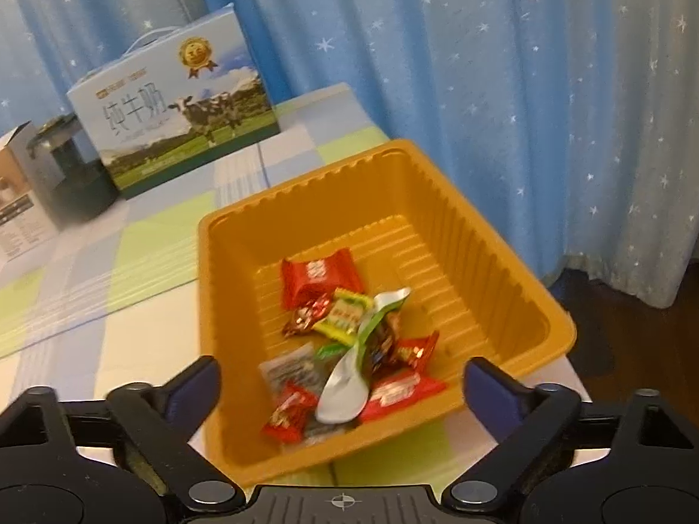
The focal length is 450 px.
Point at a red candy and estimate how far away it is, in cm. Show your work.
Pixel: (308, 280)
Edges: (283, 285), (356, 268)
Apparent size = sqrt((356 - 283)^2 + (285 - 268)^2) = 75 px
Physical size: about 6.1 cm
Depth = focal length * physical size / apparent size = 450 * 6.1 / 75 = 36.6 cm
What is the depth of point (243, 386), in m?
0.287
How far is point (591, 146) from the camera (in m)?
0.898
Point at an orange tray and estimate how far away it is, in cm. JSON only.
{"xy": [385, 202], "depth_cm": 42.6}
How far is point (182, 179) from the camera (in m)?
0.635
